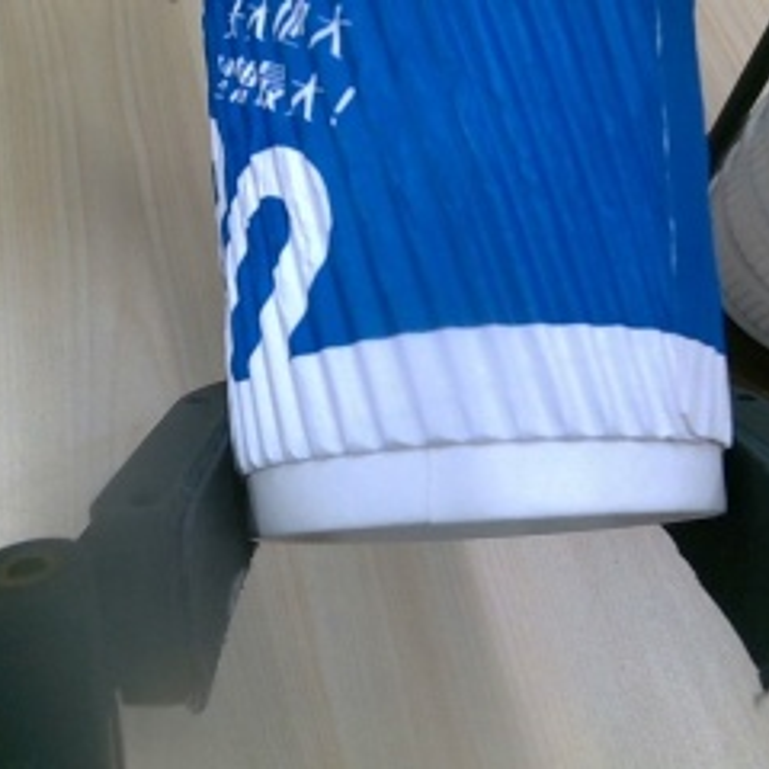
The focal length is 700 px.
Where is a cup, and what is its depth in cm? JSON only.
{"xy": [479, 360], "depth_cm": 6.2}
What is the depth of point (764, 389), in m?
0.187
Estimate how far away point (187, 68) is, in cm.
24.9
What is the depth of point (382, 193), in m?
0.064
